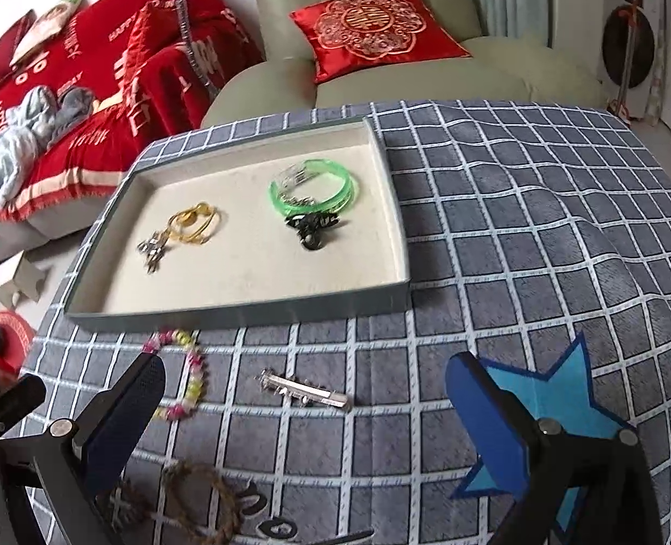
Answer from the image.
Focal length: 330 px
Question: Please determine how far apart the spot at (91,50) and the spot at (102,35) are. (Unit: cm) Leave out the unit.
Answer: 9.0

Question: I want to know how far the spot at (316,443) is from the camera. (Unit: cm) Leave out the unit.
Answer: 17.6

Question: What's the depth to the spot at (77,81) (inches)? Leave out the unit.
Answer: 40.3

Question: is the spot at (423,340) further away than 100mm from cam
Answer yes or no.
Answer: yes

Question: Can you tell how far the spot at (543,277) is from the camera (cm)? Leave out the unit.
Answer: 21.5

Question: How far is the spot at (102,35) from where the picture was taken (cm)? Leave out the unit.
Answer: 93.1

